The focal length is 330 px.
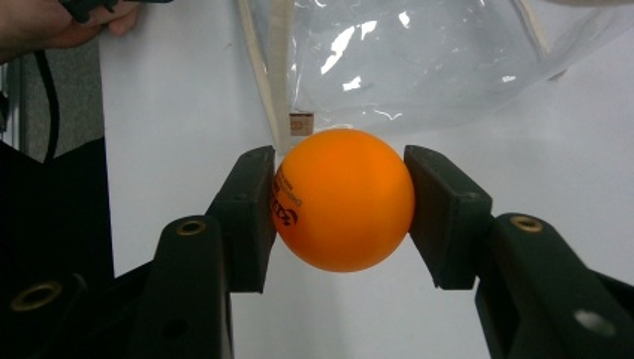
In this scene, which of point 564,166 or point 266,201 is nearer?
point 266,201

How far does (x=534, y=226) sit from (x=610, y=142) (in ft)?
0.883

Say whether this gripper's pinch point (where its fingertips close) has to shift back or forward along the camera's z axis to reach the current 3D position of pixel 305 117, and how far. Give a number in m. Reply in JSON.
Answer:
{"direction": "forward", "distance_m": 0.118}

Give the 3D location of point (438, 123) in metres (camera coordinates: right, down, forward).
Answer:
(0.104, -0.047, 0.276)

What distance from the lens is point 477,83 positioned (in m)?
0.279

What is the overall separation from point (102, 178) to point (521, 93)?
1.567 feet

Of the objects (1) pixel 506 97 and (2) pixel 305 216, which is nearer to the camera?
(2) pixel 305 216

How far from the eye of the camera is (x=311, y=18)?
1.010 feet

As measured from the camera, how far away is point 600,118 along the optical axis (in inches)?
10.38

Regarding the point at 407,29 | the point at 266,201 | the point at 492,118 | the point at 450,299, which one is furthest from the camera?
the point at 407,29

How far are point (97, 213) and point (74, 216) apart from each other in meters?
0.030

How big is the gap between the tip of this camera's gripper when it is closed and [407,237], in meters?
0.165

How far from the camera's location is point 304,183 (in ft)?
0.294

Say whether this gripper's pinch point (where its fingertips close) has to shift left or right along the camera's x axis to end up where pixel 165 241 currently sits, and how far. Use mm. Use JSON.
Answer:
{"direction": "left", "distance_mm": 41}

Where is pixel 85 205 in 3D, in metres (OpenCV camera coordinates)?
(-0.289, 0.033, 0.405)

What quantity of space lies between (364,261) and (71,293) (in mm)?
66

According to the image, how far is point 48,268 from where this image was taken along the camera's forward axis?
14.92 inches

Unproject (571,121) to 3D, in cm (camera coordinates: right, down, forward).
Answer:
(21.0, -4.7, 26.5)

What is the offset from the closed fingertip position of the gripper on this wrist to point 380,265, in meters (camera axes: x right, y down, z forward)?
(0.042, 0.062, 0.145)

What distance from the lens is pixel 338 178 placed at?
8.8 centimetres

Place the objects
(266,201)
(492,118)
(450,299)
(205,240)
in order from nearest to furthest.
(205,240), (266,201), (450,299), (492,118)

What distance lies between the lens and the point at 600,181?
25.5 cm

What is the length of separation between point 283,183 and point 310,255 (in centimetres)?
2.2

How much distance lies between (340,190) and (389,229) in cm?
1.7

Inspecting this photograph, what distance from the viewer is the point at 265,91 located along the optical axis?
0.289m

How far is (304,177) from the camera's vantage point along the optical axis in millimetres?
90

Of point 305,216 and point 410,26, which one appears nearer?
point 305,216
